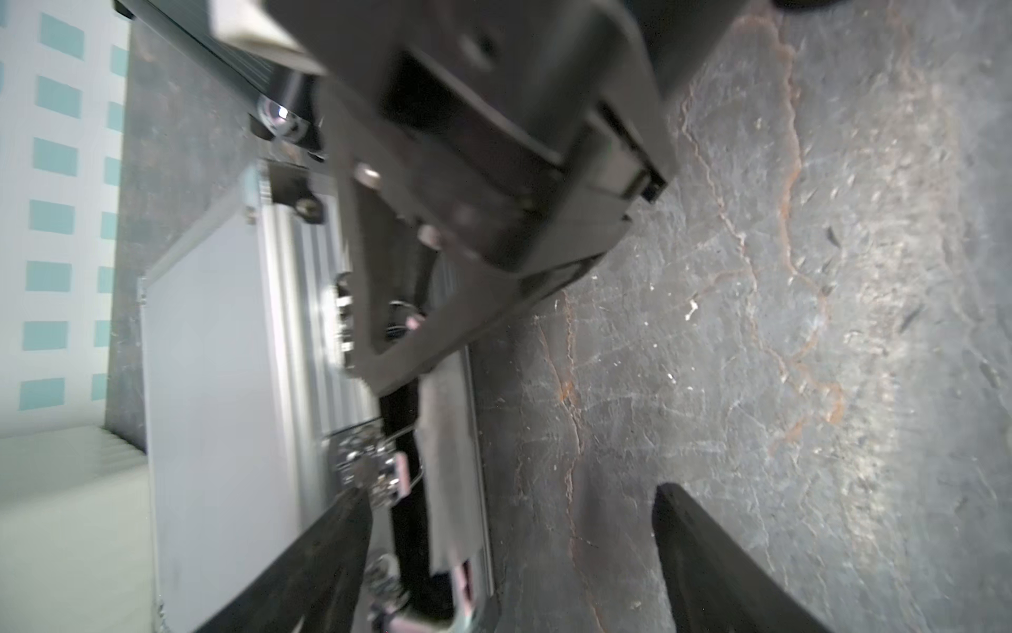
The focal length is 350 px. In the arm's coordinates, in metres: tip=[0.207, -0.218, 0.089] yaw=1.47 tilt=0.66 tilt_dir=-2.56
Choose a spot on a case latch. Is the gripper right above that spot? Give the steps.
Case latch: pixel (379, 472)
Spot straight below the gripper: (585, 426)
Gap right in the picture ≈ -0.057 m
Gap up in the picture ≈ -0.005 m
Picture right, in the arm's axes = (cos(yaw), sin(yaw)) = (cos(1.47), sin(1.47)) = (0.101, 0.995)
Picture up, in the arm's axes = (-sin(yaw), cos(yaw)) = (-0.995, 0.101)
Move = gap right · picture right + gap up · picture up = -0.057 · (0.101, 0.995) + (-0.005) · (-0.995, 0.101) = (-0.001, -0.057) m
New position = tip + move = (0.207, -0.218) + (-0.001, -0.057) = (0.206, -0.275) m
Length of the move = √((-0.001)² + (-0.057)²) = 0.057 m
Lined up (within 0.02 m)? 0.057 ≥ 0.02, so no
